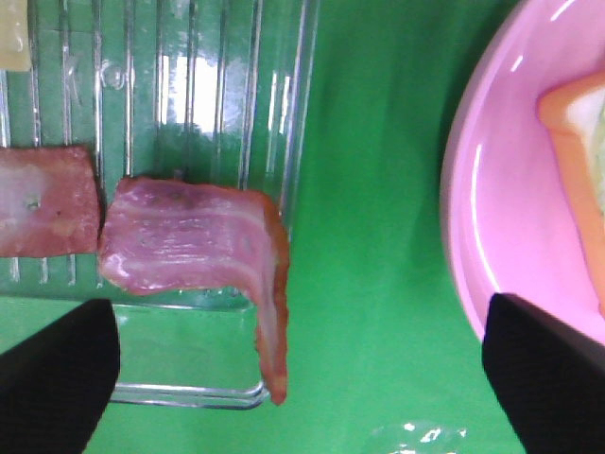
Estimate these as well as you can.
With respect to the fingers, the pink plate at (511, 240) is located on the right.
In the wrist camera image, pointing straight at the slice at (49, 198) requires the gripper to move up.
Compared with the fingertips, the slice at (49, 198) sits off to the side by 94 millimetres left.
